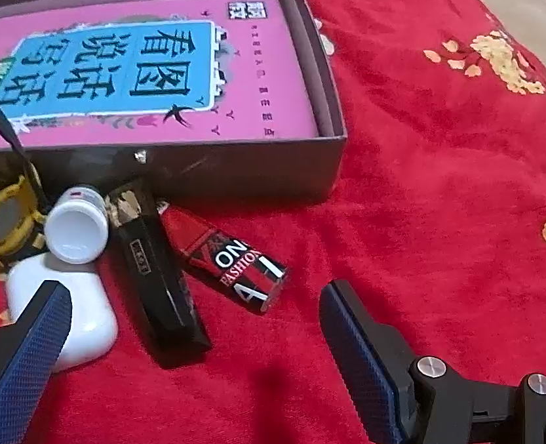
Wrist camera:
[request] Please tell me the depth of point (532, 288) as seen from the camera.
a) 71 centimeters b) 140 centimeters c) 18 centimeters d) 36 centimeters
[reply] c) 18 centimeters
[request] Depth reading at point (172, 10)?
a) 30 centimeters b) 16 centimeters
[reply] a) 30 centimeters
[request] How far away does point (374, 7) sit from the point where this was shot?
a) 18 centimeters b) 9 centimeters c) 5 centimeters d) 34 centimeters
[reply] d) 34 centimeters
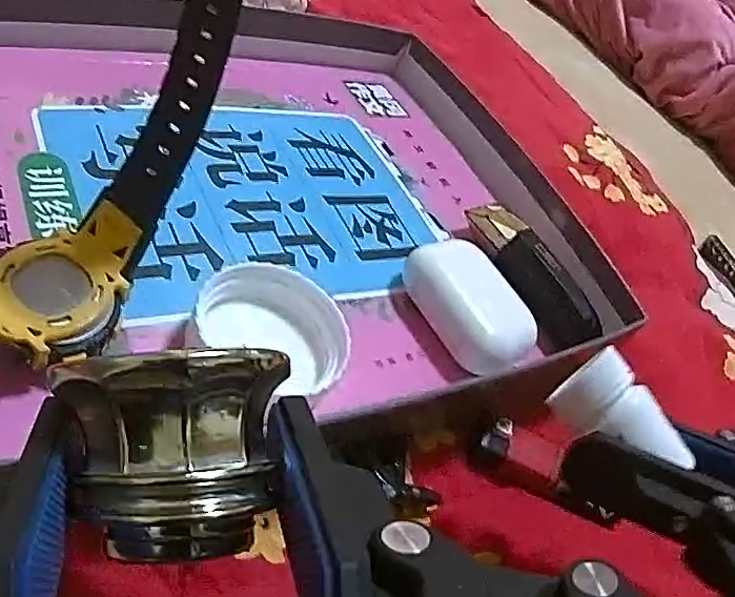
[request] Please tell me the depth of point (715, 147) as seen from the camera.
a) 38 centimeters b) 299 centimeters c) 151 centimeters d) 76 centimeters
[reply] d) 76 centimeters
[request] Depth reading at point (65, 100)?
a) 14 centimeters b) 24 centimeters
[reply] b) 24 centimeters
[request] How far away does point (175, 363) sit from the point where this was shot?
a) 10 centimeters b) 19 centimeters c) 5 centimeters
[reply] a) 10 centimeters
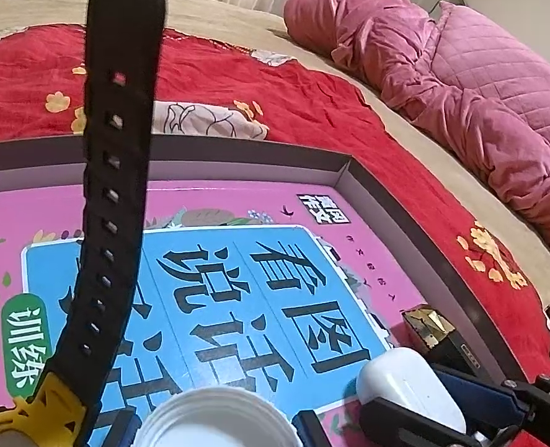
[request] Please tell me the depth of point (374, 141) as seen from the camera.
a) 117 centimeters b) 47 centimeters c) 74 centimeters
[reply] b) 47 centimeters
[request] Depth reading at point (166, 147)?
a) 23 centimeters b) 10 centimeters c) 15 centimeters
[reply] a) 23 centimeters
[request] How far away does point (283, 247) sit from the point where this was shot?
a) 11 centimeters b) 22 centimeters
[reply] b) 22 centimeters
